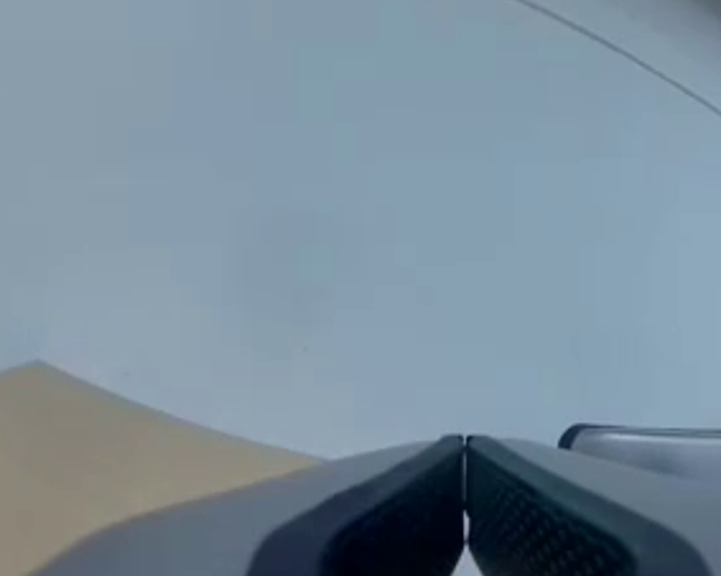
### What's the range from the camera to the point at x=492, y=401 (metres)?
0.933

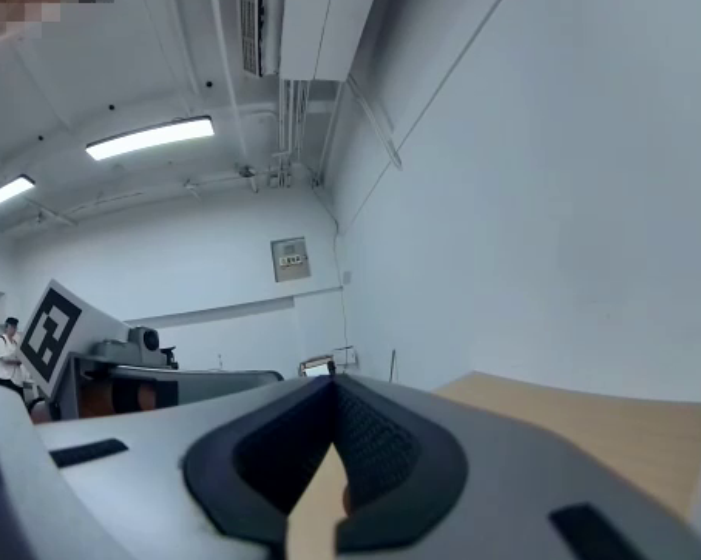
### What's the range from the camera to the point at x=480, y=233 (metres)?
0.931

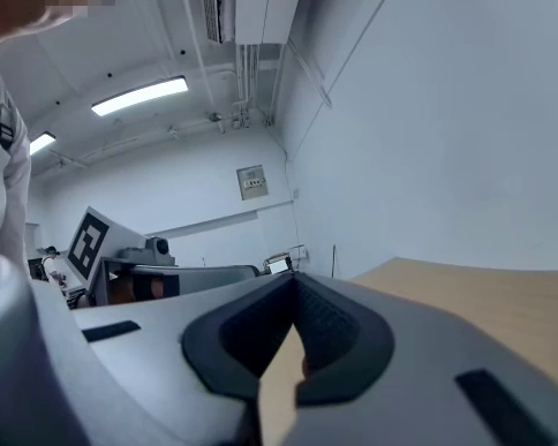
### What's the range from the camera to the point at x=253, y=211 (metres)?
2.854

